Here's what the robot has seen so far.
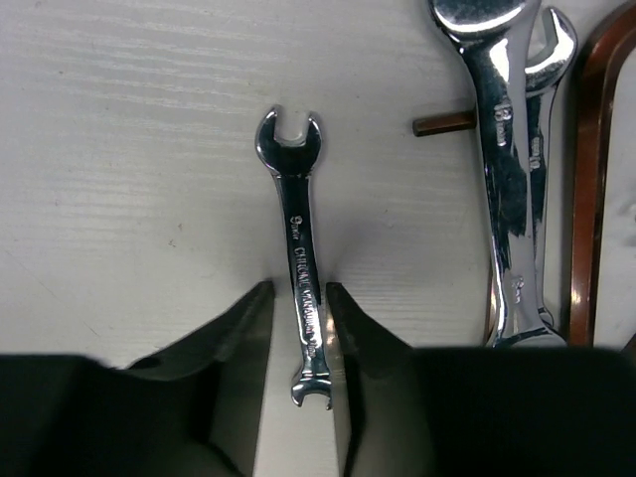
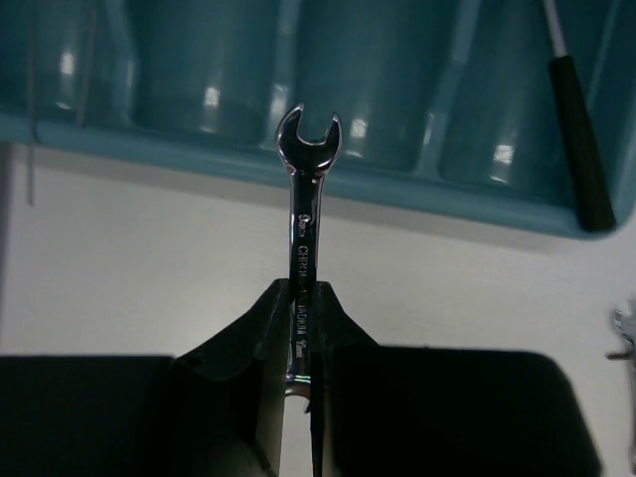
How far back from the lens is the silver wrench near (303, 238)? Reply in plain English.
It's 13.4 centimeters away.
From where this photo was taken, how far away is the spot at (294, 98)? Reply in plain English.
The depth is 29.9 centimeters.
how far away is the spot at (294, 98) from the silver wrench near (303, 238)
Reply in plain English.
The distance is about 19.8 centimeters.
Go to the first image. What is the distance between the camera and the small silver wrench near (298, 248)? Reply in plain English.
That's 13.5 centimeters.
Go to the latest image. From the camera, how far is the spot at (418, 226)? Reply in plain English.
Estimated at 35.6 centimeters.
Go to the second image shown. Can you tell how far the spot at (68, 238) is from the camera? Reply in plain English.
36.3 centimeters or so.
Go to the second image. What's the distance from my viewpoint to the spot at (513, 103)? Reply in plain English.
Its depth is about 32.1 centimeters.
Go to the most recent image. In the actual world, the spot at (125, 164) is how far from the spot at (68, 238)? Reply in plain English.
Somewhere around 9.0 centimeters.
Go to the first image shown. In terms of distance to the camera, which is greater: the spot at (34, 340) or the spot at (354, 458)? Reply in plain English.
I think the spot at (34, 340).
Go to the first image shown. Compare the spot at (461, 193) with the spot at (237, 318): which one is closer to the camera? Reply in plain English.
The nearer one is the spot at (237, 318).
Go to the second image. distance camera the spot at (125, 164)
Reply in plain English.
The spot at (125, 164) sits about 35.4 centimeters away.
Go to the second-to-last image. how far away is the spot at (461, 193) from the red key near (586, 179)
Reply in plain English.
About 3.8 centimeters.
